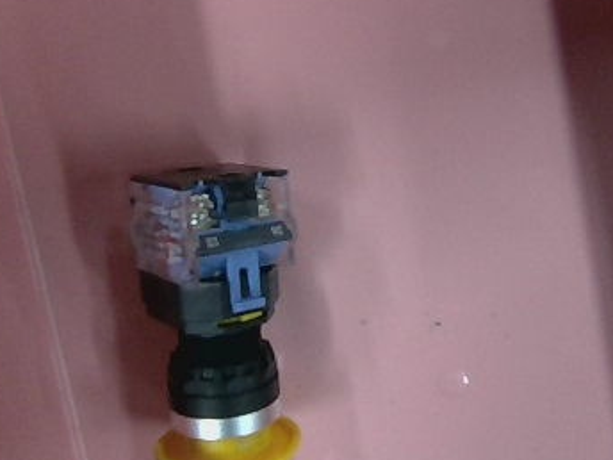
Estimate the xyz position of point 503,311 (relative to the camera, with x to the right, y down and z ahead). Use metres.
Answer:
(0.058, 0.024, 0.242)

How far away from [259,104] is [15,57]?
2.64 inches

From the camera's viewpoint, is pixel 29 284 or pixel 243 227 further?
pixel 29 284

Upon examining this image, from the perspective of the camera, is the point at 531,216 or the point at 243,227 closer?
the point at 243,227

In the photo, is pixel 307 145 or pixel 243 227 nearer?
pixel 243 227

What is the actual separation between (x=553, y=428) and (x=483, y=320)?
0.040m

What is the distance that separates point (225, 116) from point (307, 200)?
0.033m

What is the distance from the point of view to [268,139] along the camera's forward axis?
0.764ft

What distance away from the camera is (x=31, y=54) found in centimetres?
22.7

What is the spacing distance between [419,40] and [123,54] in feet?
0.269

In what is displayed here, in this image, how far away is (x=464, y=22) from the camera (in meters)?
0.230

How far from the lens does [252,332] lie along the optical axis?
0.212 m

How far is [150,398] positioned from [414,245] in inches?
3.46

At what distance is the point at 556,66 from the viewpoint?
0.232 meters

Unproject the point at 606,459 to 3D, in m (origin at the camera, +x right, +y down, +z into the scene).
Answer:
(0.091, 0.069, 0.249)

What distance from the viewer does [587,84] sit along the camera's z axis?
0.233 m

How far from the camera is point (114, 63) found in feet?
0.750

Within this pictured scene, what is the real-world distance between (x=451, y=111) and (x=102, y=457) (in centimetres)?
14.1

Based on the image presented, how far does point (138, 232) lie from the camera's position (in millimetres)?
214

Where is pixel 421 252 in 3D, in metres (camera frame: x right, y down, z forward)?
(0.033, 0.006, 0.239)

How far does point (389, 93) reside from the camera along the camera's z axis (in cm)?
23.2
